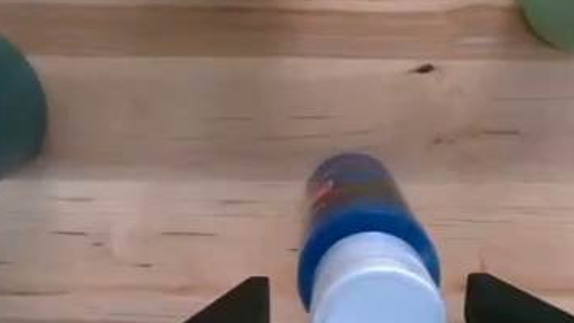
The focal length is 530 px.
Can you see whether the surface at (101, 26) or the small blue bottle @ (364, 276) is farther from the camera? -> The more distant is the surface at (101, 26).
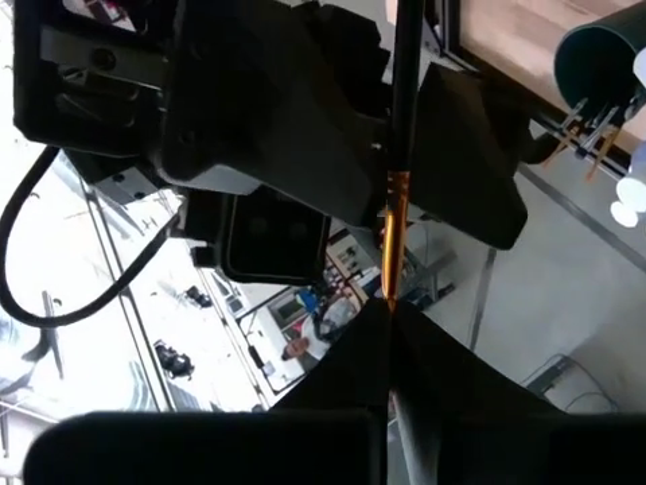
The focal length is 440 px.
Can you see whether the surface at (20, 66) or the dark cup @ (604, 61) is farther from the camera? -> The more distant is the dark cup @ (604, 61).
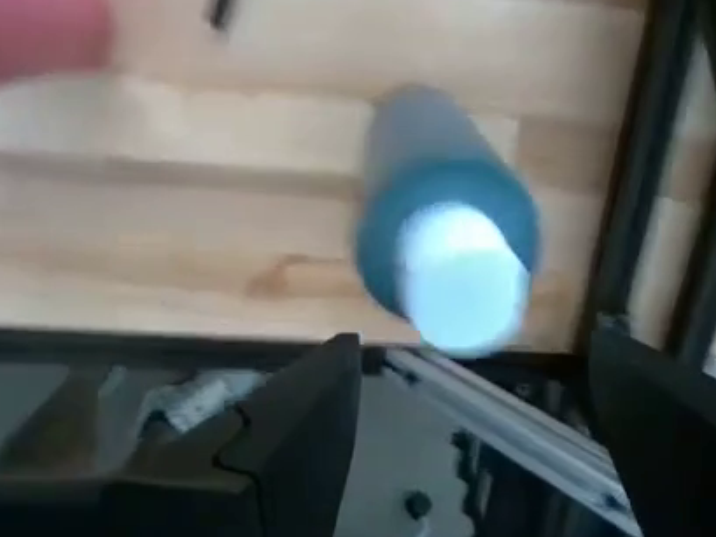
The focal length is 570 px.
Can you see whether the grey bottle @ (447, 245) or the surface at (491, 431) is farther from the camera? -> The more distant is the surface at (491, 431).
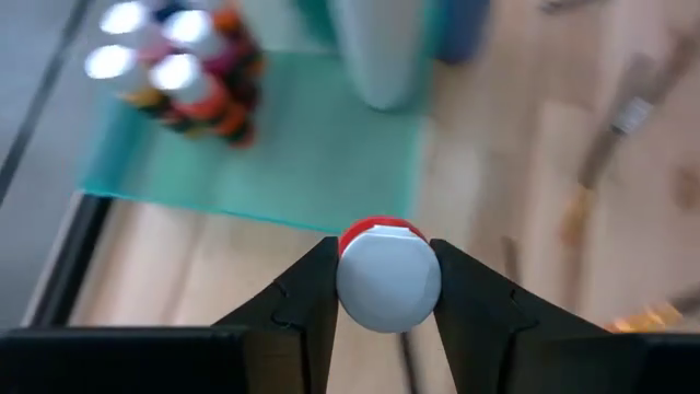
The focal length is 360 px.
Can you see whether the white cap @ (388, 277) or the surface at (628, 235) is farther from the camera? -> The more distant is the surface at (628, 235).
